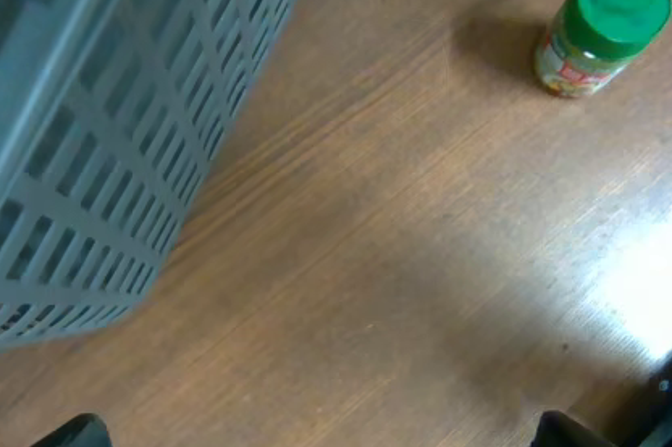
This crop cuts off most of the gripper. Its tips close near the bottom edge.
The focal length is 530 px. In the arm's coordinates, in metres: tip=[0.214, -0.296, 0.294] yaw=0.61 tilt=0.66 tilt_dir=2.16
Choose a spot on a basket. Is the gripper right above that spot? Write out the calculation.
Basket: pixel (36, 87)
Where the gripper would land: (332, 383)
Offset right in the image ≈ -0.078 m
Offset up in the image ≈ 0.084 m
Image right, in the arm's axes = (cos(yaw), sin(yaw)) = (cos(0.61), sin(0.61)) = (0.820, 0.573)
Image up, in the arm's axes = (-sin(yaw), cos(yaw)) = (-0.573, 0.820)
Move = offset right × image right + offset up × image up = -0.078 × (0.820, 0.573) + 0.084 × (-0.573, 0.820) = (-0.112, 0.024) m
Target = tip + move = (0.214, -0.296) + (-0.112, 0.024) = (0.102, -0.272) m
Distance to move = √((-0.112)² + 0.024²) = 0.115 m
Lined up (within 0.02 m)? 0.115 ≥ 0.02, so no
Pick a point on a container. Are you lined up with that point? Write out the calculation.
Container: pixel (617, 8)
Where the gripper would land: (332, 383)
Offset right in the image ≈ 0.193 m
Offset up in the image ≈ 0.254 m
Image right, in the arm's axes = (cos(yaw), sin(yaw)) = (cos(0.61), sin(0.61)) = (0.820, 0.573)
Image up, in the arm's axes = (-sin(yaw), cos(yaw)) = (-0.573, 0.820)
Move = offset right × image right + offset up × image up = 0.193 × (0.820, 0.573) + 0.254 × (-0.573, 0.820) = (0.013, 0.319) m
Target = tip + move = (0.214, -0.296) + (0.013, 0.319) = (0.227, 0.023) m
Distance to move = √(0.013² + 0.319²) = 0.319 m
Lined up (within 0.02 m)? 0.319 ≥ 0.02, so no
